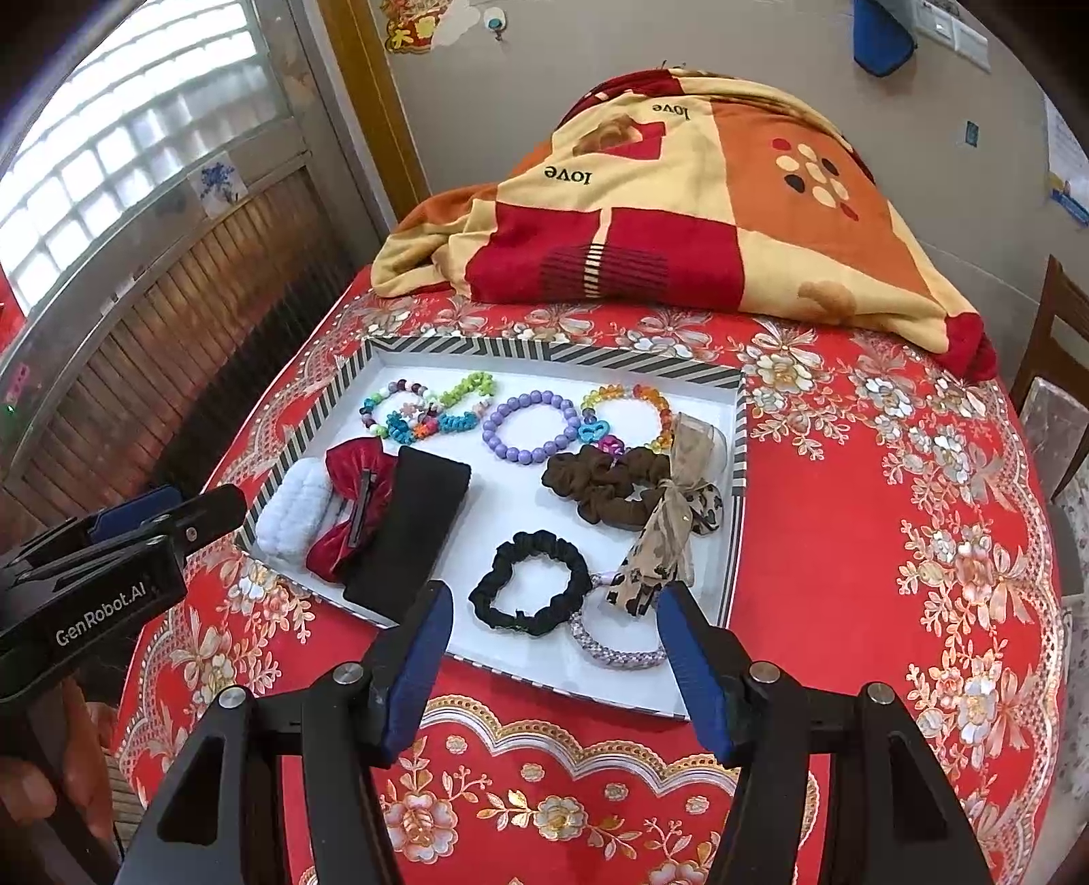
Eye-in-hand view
### Longest side of the brown scrunchie located at (587, 477) — how long? No need to be exact.
About 7 centimeters.

### Give me the width of the brown scrunchie located at (587, 477), please. No need to be exact.
About 4 centimeters.

### Measure the straight-line distance from the brown scrunchie located at (587, 477) to the black scrunchie located at (523, 545). No need to be exact.
About 6 centimeters.

